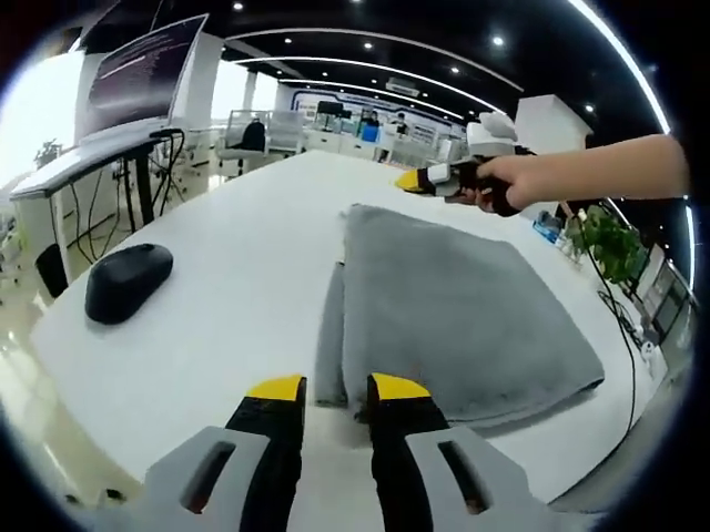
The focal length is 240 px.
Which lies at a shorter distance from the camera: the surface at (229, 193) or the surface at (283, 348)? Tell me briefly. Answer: The surface at (283, 348) is the nearer one.
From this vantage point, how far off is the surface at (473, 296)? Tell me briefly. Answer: The surface at (473, 296) sits about 9.7 in away.
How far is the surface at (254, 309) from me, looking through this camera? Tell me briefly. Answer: Depth: 6.7 in.
